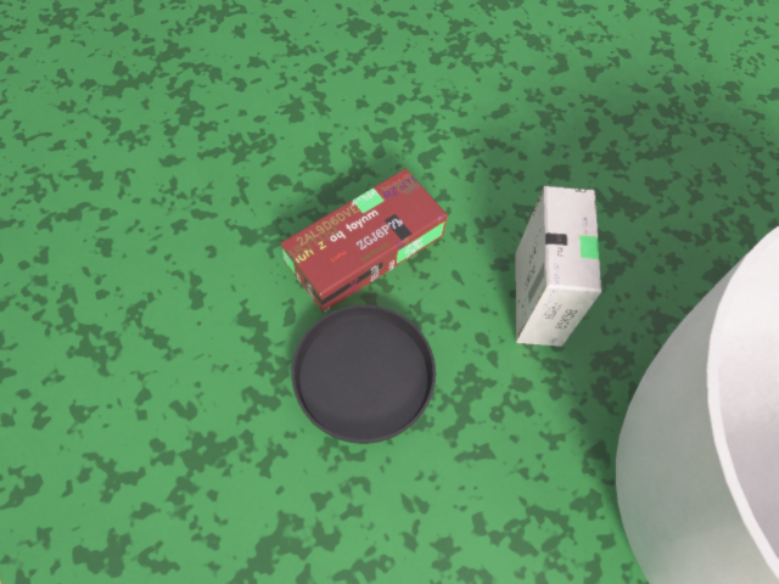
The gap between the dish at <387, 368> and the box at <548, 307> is 3.4cm.
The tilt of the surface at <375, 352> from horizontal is 0 degrees.
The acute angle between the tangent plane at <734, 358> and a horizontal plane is 0 degrees.
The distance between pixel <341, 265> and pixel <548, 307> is 7.8cm.
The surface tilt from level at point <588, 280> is 0 degrees.
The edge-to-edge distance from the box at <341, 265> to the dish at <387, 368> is 0.4cm.
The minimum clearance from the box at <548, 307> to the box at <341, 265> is 3.1cm.
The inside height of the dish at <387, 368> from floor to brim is 0.7cm.
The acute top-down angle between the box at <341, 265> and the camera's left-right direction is 37 degrees.
